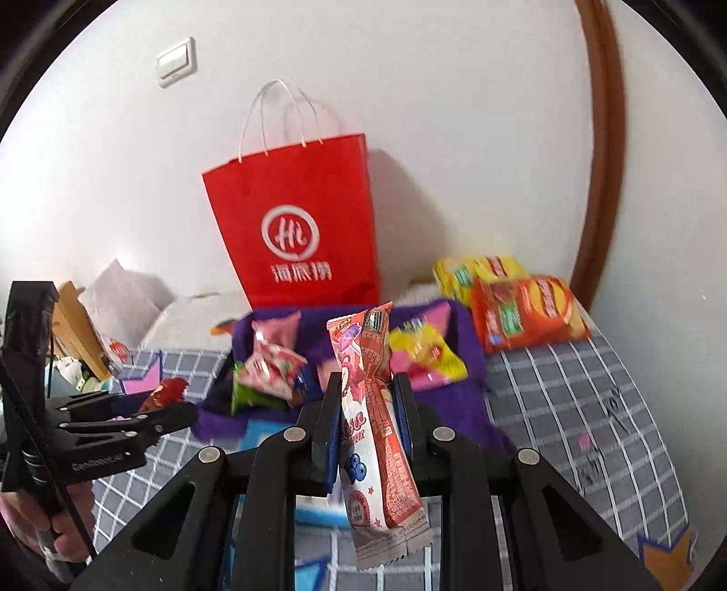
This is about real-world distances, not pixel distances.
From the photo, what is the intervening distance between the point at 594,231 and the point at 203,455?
677 millimetres

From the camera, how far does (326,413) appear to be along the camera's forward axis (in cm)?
9.0

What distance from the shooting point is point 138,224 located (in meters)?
0.459

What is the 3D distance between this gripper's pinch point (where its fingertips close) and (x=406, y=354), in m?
0.205

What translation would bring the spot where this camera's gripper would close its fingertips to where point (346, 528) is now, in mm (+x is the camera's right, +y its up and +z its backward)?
(-23, -170, -75)

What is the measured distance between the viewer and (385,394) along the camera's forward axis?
99 millimetres

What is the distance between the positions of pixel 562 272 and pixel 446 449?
0.645 m

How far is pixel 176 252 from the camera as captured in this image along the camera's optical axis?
50.9 centimetres

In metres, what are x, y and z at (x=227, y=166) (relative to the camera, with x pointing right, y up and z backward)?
(-0.189, 0.192, -0.305)

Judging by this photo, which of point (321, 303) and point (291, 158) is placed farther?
point (321, 303)

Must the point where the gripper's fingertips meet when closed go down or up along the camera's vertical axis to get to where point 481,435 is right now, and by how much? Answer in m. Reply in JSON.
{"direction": "down", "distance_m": 0.086}

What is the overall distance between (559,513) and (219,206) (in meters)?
0.443

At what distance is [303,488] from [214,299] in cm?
58.2

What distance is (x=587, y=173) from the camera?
0.391 meters

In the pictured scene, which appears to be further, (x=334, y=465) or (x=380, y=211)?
(x=380, y=211)

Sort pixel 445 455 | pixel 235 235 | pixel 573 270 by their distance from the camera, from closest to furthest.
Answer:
pixel 445 455 < pixel 235 235 < pixel 573 270

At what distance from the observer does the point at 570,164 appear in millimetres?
387

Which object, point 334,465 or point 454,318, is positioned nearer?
point 334,465

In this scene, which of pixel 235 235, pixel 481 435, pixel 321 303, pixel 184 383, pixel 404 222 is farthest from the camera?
pixel 404 222

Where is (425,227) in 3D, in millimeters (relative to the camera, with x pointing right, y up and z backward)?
(102, 150, -488)

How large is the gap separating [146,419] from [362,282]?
343 millimetres

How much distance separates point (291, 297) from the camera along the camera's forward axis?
1.454ft

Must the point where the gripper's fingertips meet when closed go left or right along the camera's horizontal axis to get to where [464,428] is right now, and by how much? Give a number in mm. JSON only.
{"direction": "right", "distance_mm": 95}

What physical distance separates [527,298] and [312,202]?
325mm

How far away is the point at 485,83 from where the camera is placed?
0.318 m

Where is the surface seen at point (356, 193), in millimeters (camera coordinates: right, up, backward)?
(-16, 148, -334)

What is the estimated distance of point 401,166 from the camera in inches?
16.61
